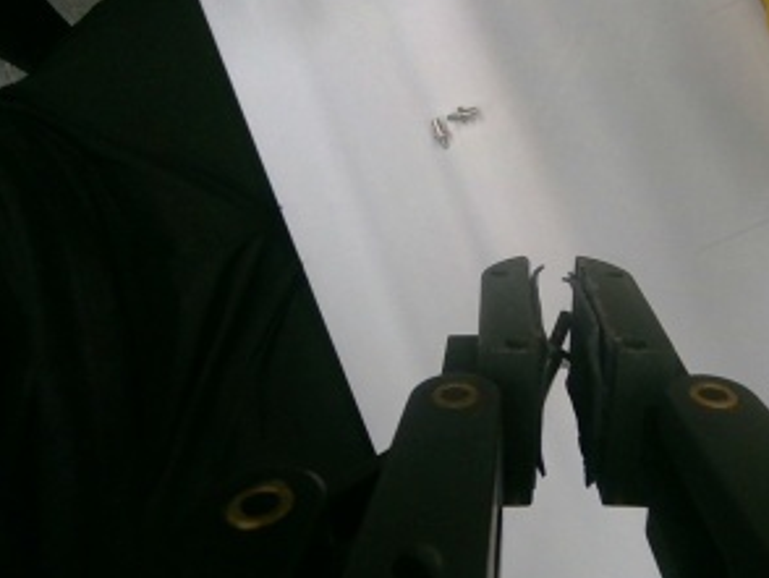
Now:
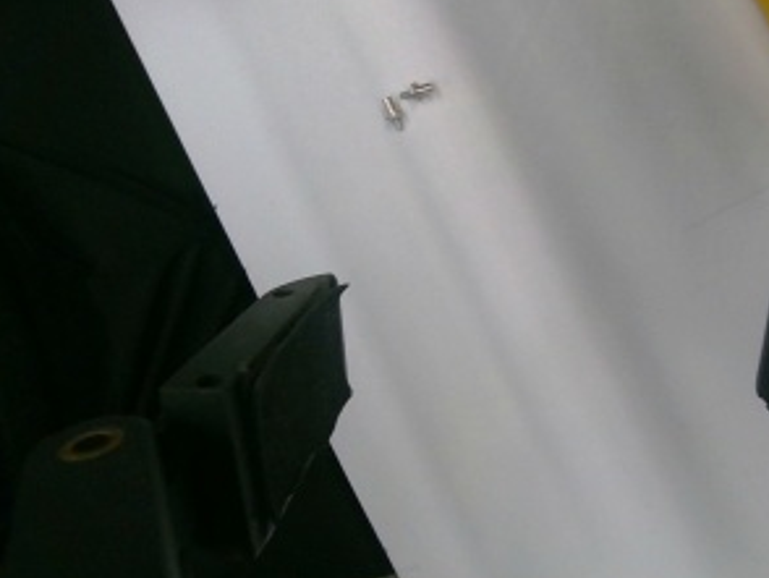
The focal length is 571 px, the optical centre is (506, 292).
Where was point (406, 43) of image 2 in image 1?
[456, 71]
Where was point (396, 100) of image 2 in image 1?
[443, 122]
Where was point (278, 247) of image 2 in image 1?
[333, 243]
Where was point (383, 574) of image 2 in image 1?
hidden
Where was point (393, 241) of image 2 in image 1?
[432, 246]
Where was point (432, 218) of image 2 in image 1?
[468, 227]
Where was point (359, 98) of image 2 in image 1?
[412, 118]
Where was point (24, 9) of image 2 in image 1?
[139, 30]
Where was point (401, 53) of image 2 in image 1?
[451, 80]
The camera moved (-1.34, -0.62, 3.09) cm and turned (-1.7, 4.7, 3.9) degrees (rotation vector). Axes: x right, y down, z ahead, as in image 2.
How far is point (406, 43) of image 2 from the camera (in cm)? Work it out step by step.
Match in image 1: (456, 71)
Lens distortion: small
With the camera's turn undone = (456, 71) rotated by (1.7, -4.7, -3.9) degrees = (392, 54)
Disparity in x = 392 - 406 = -14 px
Pixels from centre = 392 - 506 = -114 px
Depth = (focal length * move right - pixels from centre * move ahead) / disparity = (571 * (-1.34) - (-114) * 3.09) / (-14) = (-765.14 - (-352.26)) / (-14) = -412.88 / (-14) = 29.5 cm
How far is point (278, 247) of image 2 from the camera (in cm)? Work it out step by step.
Match in image 1: (333, 243)
Lens distortion: small
With the camera's turn undone = (333, 243) rotated by (1.7, -4.7, -3.9) degrees = (276, 238)
Disparity in y = 238 - 247 = -9 px, too small to triangulate
Estimated depth ~ 29.5 cm
